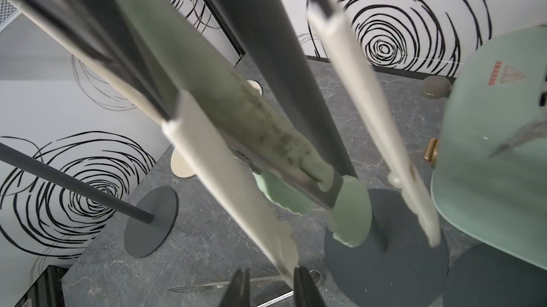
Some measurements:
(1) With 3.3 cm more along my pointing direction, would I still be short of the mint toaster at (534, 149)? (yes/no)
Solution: Yes
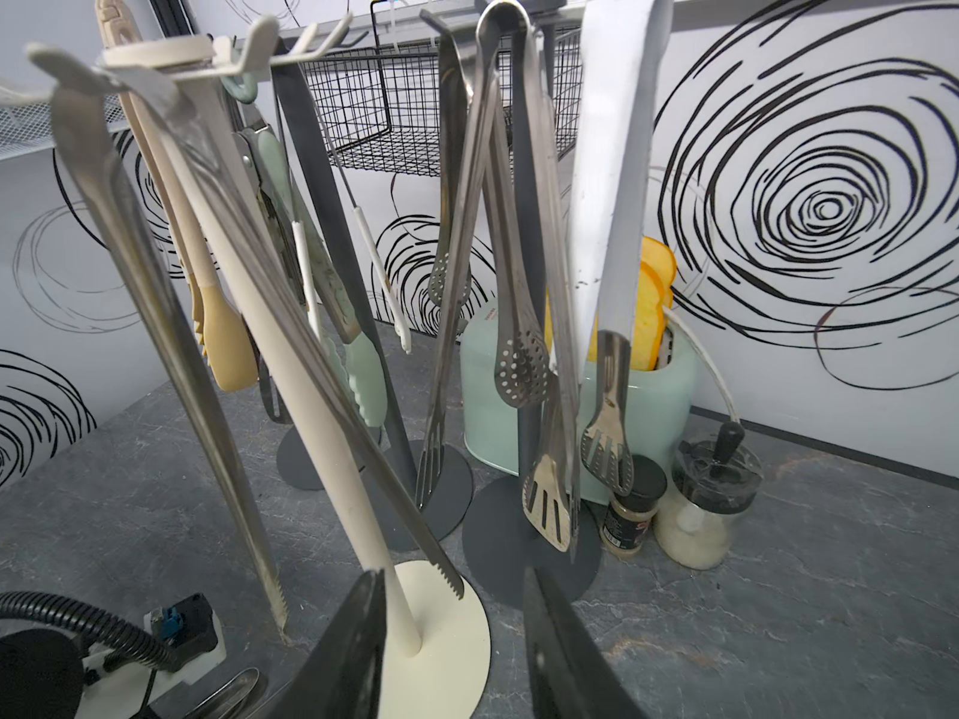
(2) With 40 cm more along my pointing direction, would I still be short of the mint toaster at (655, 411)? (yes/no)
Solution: No
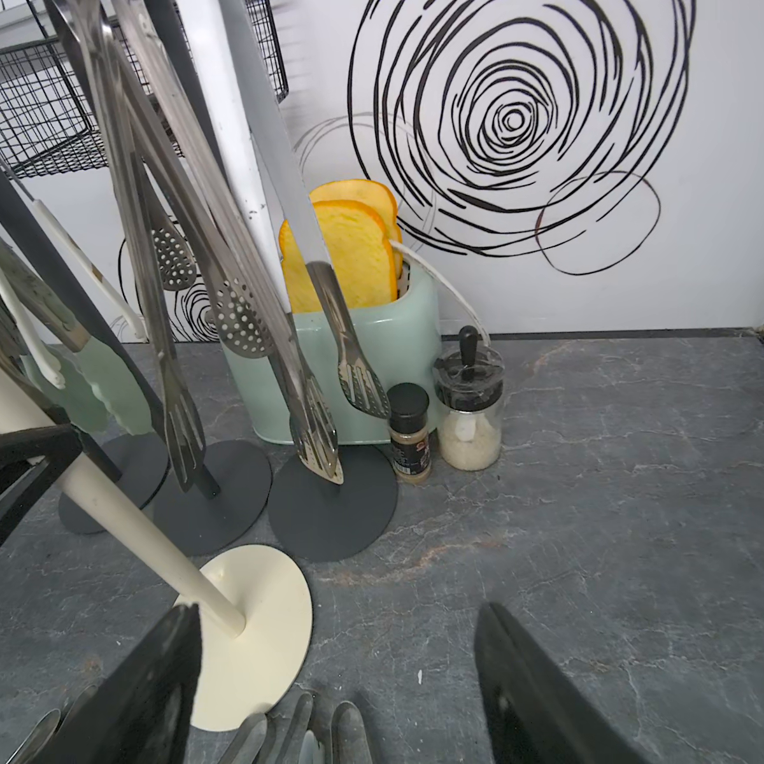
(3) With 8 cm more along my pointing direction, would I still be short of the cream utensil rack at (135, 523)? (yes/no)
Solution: Yes
